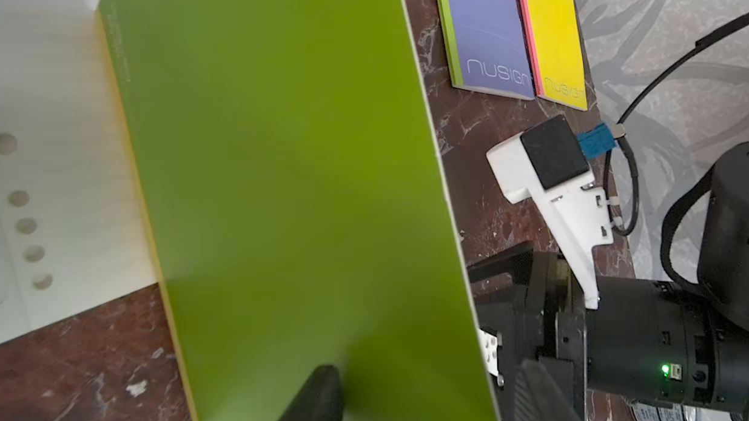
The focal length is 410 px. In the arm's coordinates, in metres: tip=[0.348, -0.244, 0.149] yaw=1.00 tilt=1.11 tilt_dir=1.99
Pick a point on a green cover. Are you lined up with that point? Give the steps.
Green cover: pixel (255, 14)
Where the gripper would land, going straight down: (205, 358)
Gap right in the picture ≈ -0.047 m (measured parallel to the ground, though from here the point appears right of the landing spot)
Gap up in the picture ≈ 0.080 m
Picture right, in the arm's axes = (cos(yaw), sin(yaw)) = (cos(1.00), sin(1.00)) = (0.540, 0.841)
Picture up, in the arm's axes = (-sin(yaw), cos(yaw)) = (-0.841, 0.540)
Move = gap right * picture right + gap up * picture up = -0.047 * (0.540, 0.841) + 0.080 * (-0.841, 0.540) = (-0.093, 0.004) m
New position = tip + move = (0.348, -0.244) + (-0.093, 0.004) = (0.255, -0.240) m
Distance to move = sqrt((-0.093)^2 + 0.004^2) = 0.093 m
Lined up (within 0.02 m)? 0.093 >= 0.02, so no
